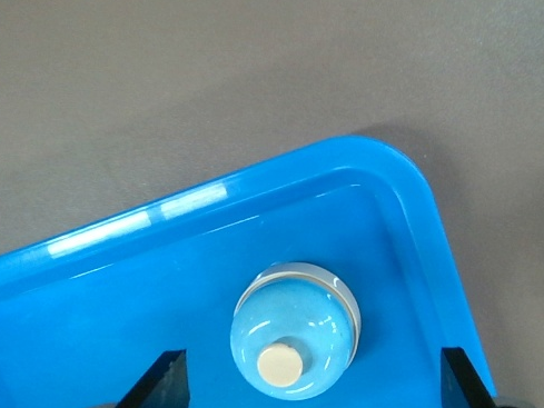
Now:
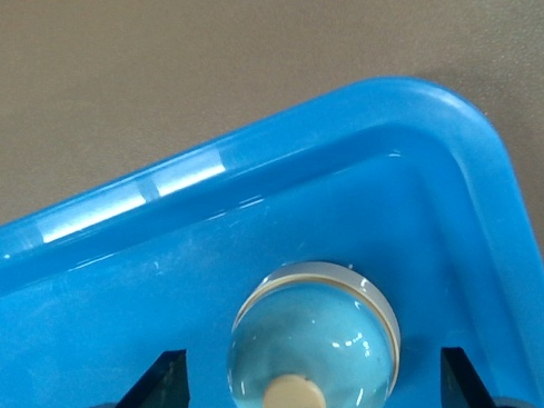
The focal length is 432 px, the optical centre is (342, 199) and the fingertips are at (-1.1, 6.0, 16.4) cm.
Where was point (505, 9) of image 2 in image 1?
[439, 81]
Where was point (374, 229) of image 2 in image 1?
[341, 238]
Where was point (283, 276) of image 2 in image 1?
[273, 273]
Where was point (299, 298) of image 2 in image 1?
[285, 290]
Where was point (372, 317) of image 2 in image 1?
[338, 304]
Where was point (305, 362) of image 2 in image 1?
[289, 336]
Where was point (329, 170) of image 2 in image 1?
[309, 195]
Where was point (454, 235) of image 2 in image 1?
[399, 244]
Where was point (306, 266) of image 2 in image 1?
[291, 265]
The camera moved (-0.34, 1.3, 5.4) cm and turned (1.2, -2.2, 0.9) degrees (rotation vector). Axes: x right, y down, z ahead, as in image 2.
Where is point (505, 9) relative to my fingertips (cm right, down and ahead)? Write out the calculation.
Same point in image 1: (439, 81)
Lens distortion: small
Without the rotation = (439, 81) rotated by (-1.2, 2.2, -0.9) degrees = (454, 88)
Parallax in y = 88 - 9 = 79 px
Pixels from centre = 88 - 199 = -111 px
Depth = (focal length * move down - pixels from centre * move ahead) / parallax = (432 * 1.3 - (-111) * 5.4) / 79 = (561.6 - (-599.4)) / 79 = 1161 / 79 = 14.7 cm
Right of the camera = (x - centre x) * depth / focal length = (505 - 342) * 14.7 / 432 = 5.5 cm
Down from the camera = (y - centre y) * depth / focal length = (9 - 199) * 14.7 / 432 = -6.5 cm
From the fingertips = (right, down, depth) - fingertips = (5.5, -6.5, 14.7) - (-1.1, 6.0, 16.4) = (6.6, -12.5, -1.7) cm
Would closing now pinch that exact spot? no
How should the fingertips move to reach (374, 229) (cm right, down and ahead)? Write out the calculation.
Same point in image 1: (341, 238)
Lens distortion: small
Without the rotation = (341, 238) rotated by (-1.2, 2.2, -0.9) degrees = (358, 247)
Parallax in y = 247 - 229 = 18 px
Pixels from centre = 247 - 199 = 48 px
Depth = (focal length * move down - pixels from centre * move ahead) / parallax = (432 * 1.3 - 48 * 5.4) / 18 = (561.6 - 259.2) / 18 = 302.4 / 18 = 16.8 cm
Right of the camera = (x - centre x) * depth / focal length = (374 - 342) * 16.8 / 432 = 1.2 cm
Down from the camera = (y - centre y) * depth / focal length = (229 - 199) * 16.8 / 432 = 1.2 cm
From the fingertips = (right, down, depth) - fingertips = (1.2, 1.2, 16.8) - (-1.1, 6.0, 16.4) = (2.3, -4.8, 0.4) cm
Would closing now pinch that exact spot? no
